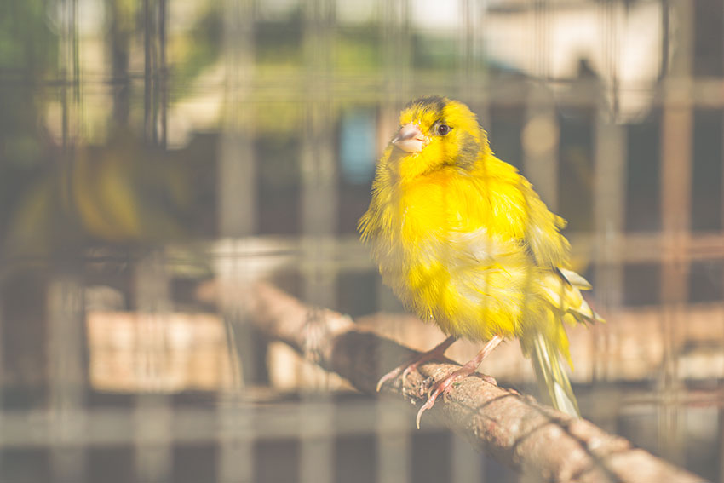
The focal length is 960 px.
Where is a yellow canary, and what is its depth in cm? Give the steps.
Pixel: (471, 247)
Opposite edges: (399, 117), (571, 413)
Span in the image = √((571 − 399)² + (413 − 117)²) = 342 px
Physical span ≈ 11.5 cm
Depth = focal length × physical span / span in the image = 960 × 11.5 / 342 = 32.3 cm
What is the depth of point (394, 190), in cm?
32.4
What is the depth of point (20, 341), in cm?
46.0
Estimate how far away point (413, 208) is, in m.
0.318
